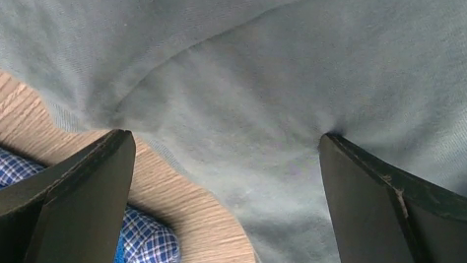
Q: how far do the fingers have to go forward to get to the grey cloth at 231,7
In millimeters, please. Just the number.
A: 12
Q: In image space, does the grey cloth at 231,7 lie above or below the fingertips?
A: above
